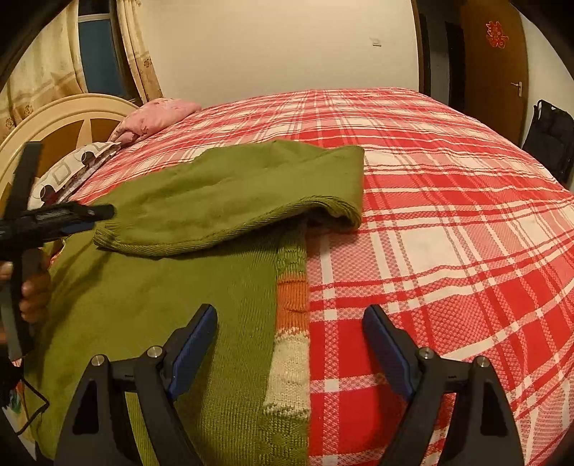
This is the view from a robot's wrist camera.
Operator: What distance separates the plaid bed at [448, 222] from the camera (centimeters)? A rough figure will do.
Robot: About 15 centimeters from the camera.
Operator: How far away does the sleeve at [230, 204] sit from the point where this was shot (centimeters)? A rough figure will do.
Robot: About 18 centimeters.
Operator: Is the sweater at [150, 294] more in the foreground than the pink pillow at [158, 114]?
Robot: Yes
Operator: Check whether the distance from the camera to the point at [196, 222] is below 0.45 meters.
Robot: Yes
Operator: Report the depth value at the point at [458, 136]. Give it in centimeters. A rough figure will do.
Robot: Roughly 32 centimeters.
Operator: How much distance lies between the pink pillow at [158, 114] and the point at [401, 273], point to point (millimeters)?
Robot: Roughly 1314 millimeters.
